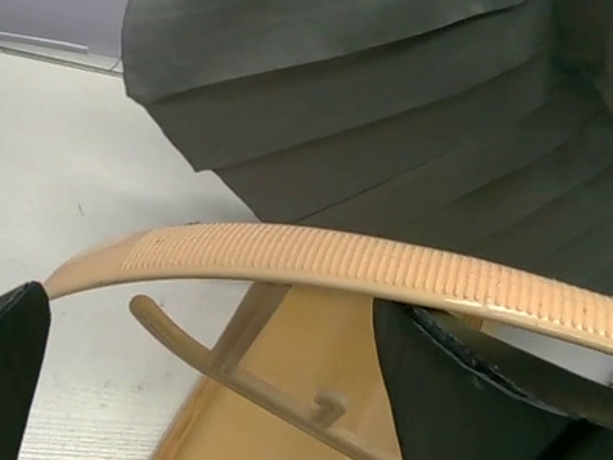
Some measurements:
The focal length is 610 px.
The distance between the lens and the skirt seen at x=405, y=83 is 384 mm.
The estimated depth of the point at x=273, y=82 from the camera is 382 mm.
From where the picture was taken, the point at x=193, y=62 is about 362 mm away.
